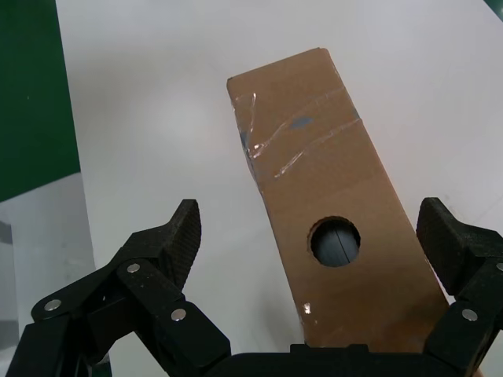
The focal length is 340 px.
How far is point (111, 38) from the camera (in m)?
0.504
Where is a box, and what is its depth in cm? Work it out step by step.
Location: (368, 298)
Opposite edges: (273, 232), (393, 191)
Apparent size = √((393 - 273)² + (232 - 191)²) = 127 px
Physical size ≈ 5.2 cm
Depth = focal length × physical size / apparent size = 340 × 5.2 / 127 = 13.9 cm
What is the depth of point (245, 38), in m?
0.479
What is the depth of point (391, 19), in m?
0.474
